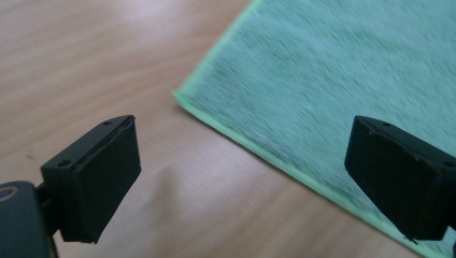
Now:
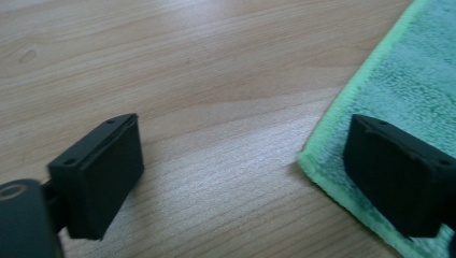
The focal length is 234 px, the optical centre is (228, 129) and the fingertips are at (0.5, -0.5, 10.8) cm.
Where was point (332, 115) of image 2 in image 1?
[199, 66]
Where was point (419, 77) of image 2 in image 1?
[267, 32]
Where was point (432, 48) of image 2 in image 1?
[278, 12]
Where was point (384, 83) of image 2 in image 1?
[240, 40]
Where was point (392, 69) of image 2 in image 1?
[246, 31]
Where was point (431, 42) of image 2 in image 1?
[278, 8]
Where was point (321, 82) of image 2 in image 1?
[197, 47]
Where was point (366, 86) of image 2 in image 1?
[227, 44]
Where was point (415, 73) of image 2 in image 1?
[264, 30]
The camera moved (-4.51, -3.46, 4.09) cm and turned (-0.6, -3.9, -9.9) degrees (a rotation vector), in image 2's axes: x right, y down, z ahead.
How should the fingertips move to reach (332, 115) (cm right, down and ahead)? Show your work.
Same point in image 1: (199, 66)
Lens distortion: small
Corrected for the turn = (199, 66) rotated by (0.6, 3.9, 9.9) degrees = (226, 61)
Parallax in x = 226 - 332 = -106 px
Pixels from centre = 226 - 228 = -2 px
Depth = (focal length × move right - pixels from centre × move ahead) / parallax = (234 × (-4.51) - (-2) × 4.09) / (-106) = (-1055.34 - (-8.18)) / (-106) = -1047.16 / (-106) = 9.9 cm
Right of the camera = (x - centre x) × depth / focal length = (332 - 228) × 9.9 / 234 = 4.4 cm
Down from the camera = (y - centre y) × depth / focal length = (115 - 129) × 9.9 / 234 = -0.6 cm
From the fingertips = (right, down, depth) - fingertips = (4.4, -0.6, 9.9) - (0.5, -0.5, 10.8) = (3.9, -0.1, -0.9) cm
Between the fingers? maybe
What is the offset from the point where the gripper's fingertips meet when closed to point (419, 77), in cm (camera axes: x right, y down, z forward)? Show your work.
Same point in image 1: (267, 32)
Lens distortion: small
Corrected for the turn = (267, 32) rotated by (0.6, 3.9, 9.9) degrees = (300, 37)
Parallax in x = 300 - 419 = -119 px
Pixels from centre = 300 - 228 = 72 px
Depth = (focal length × move right - pixels from centre × move ahead) / parallax = (234 × (-4.51) - 72 × 4.09) / (-119) = (-1055.34 - 294.48) / (-119) = -1349.82 / (-119) = 11.3 cm
Right of the camera ≈ 9.4 cm
Down from the camera ≈ -2.5 cm
From the fingertips = (right, down, depth) - fingertips = (9.4, -2.5, 11.3) - (0.5, -0.5, 10.8) = (8.9, -2.0, 0.5) cm
Between the fingers? no
